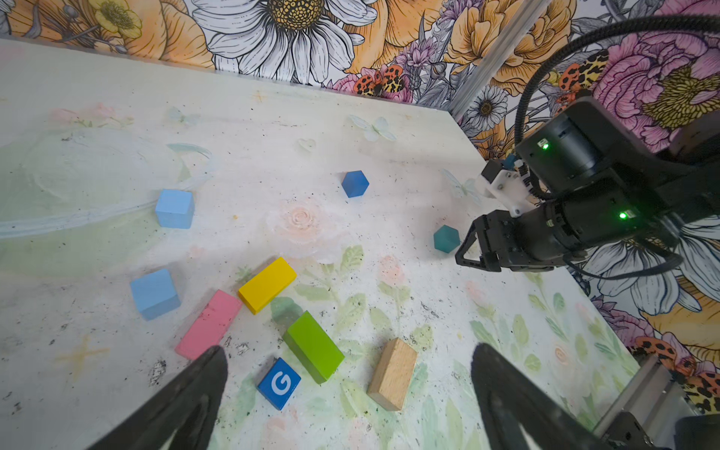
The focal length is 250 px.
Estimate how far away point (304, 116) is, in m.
0.506
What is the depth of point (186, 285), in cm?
27.1
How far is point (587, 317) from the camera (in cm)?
49.6
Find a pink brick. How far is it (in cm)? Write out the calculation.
Location: (208, 325)
Endpoints: (197, 318), (222, 337)
Size in the image = sqrt((222 - 197)**2 + (337 - 318)**2) = 31 px
Actual size ~ 3.0 cm
Depth = focal length * actual size / size in the image = 250 * 3.0 / 31 = 24.2 cm
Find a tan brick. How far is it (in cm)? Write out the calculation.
Location: (391, 374)
Endpoints: (375, 368), (410, 379)
Size in the image = sqrt((410 - 375)**2 + (379 - 368)**2) = 37 px
Actual size ~ 3.9 cm
Depth = focal length * actual size / size in the image = 250 * 3.9 / 37 = 26.4 cm
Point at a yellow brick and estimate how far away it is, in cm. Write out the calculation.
Location: (266, 284)
Endpoints: (258, 274), (276, 295)
Size in the image = sqrt((276 - 258)**2 + (295 - 274)**2) = 28 px
Actual size ~ 3.1 cm
Depth = focal length * actual size / size in the image = 250 * 3.1 / 28 = 27.7 cm
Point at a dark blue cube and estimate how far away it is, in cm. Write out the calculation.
Location: (354, 184)
Endpoints: (341, 186), (368, 182)
Size in the image = sqrt((368 - 341)**2 + (186 - 182)**2) = 27 px
Actual size ~ 4.7 cm
Depth = focal length * actual size / size in the image = 250 * 4.7 / 27 = 43.5 cm
